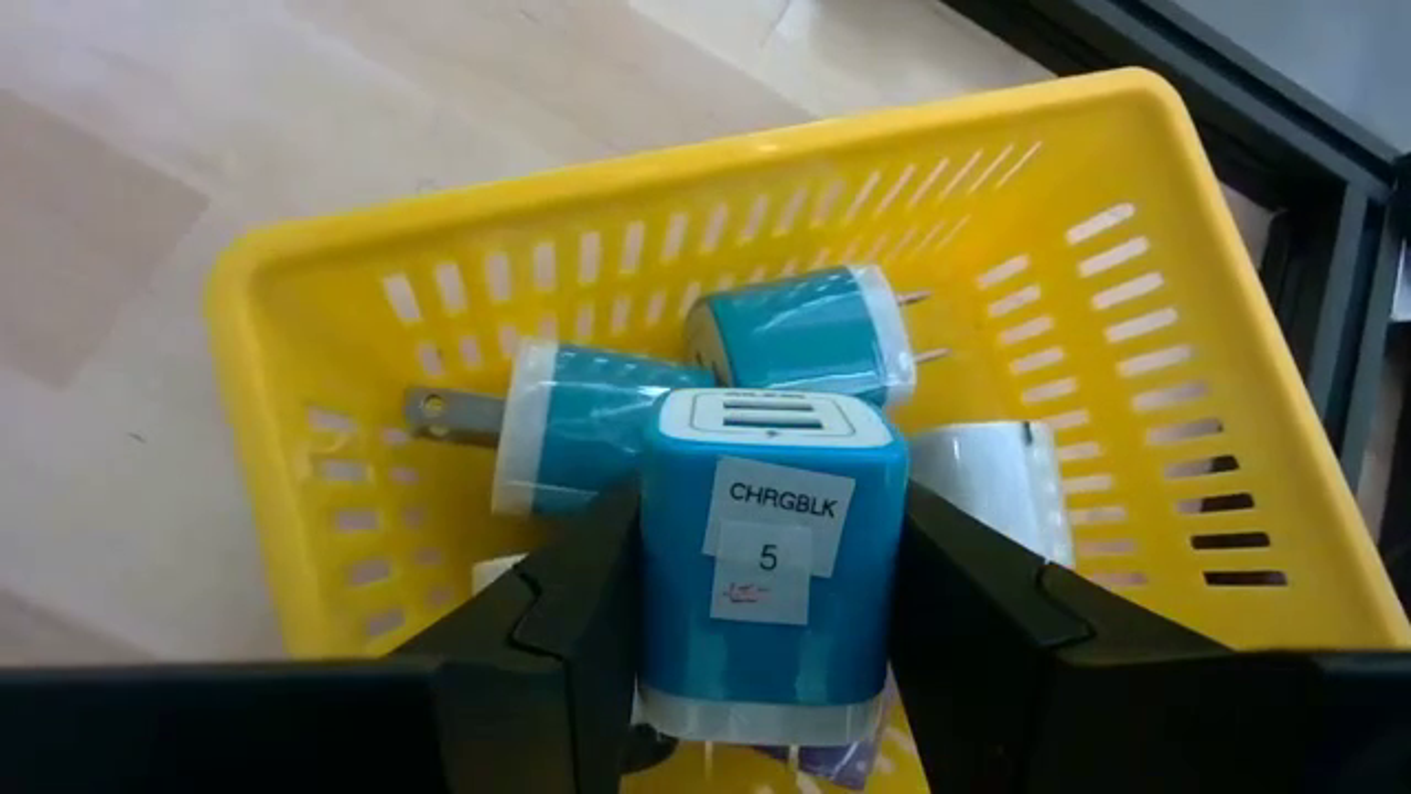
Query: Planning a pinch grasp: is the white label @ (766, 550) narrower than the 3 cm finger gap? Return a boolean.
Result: True
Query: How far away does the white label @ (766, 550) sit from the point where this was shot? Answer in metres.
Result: 0.087 m.
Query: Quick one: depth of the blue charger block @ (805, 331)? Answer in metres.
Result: 0.130 m.
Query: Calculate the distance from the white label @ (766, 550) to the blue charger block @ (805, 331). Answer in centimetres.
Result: 5.4 cm.
